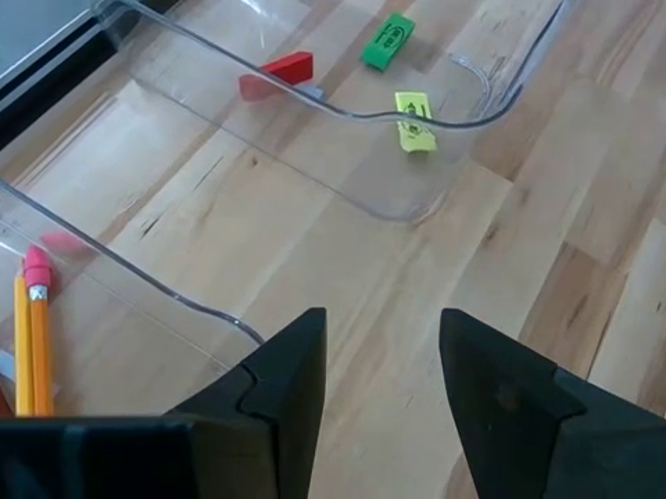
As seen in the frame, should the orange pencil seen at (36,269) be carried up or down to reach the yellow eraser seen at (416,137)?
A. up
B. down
A

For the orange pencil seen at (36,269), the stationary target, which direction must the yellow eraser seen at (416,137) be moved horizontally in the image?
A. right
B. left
B

